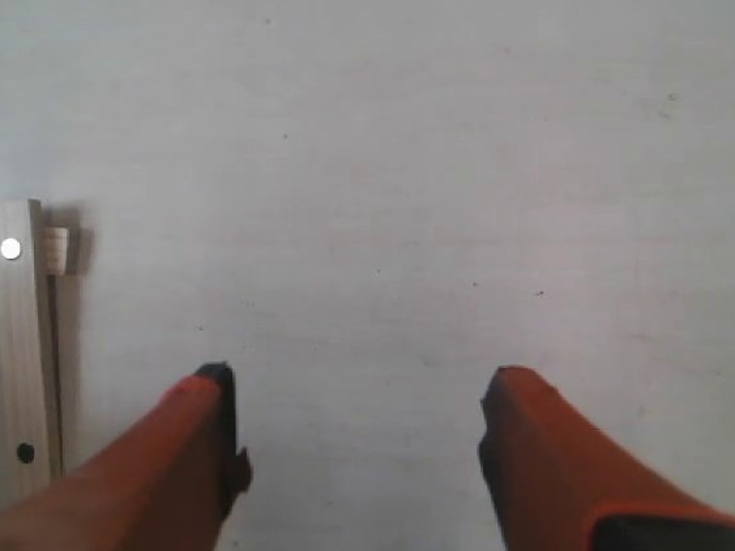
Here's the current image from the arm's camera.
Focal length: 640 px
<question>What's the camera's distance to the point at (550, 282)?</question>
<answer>The camera is 21.8 centimeters from the point at (550, 282).</answer>
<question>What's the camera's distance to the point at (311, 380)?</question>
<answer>The camera is 23.3 centimeters from the point at (311, 380).</answer>
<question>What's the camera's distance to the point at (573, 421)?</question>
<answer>The camera is 9.7 centimeters from the point at (573, 421).</answer>
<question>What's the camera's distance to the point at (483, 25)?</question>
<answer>The camera is 22.6 centimeters from the point at (483, 25).</answer>
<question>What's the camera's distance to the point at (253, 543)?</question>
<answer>The camera is 23.4 centimeters from the point at (253, 543).</answer>
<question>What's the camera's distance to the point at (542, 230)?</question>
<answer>The camera is 21.9 centimeters from the point at (542, 230).</answer>
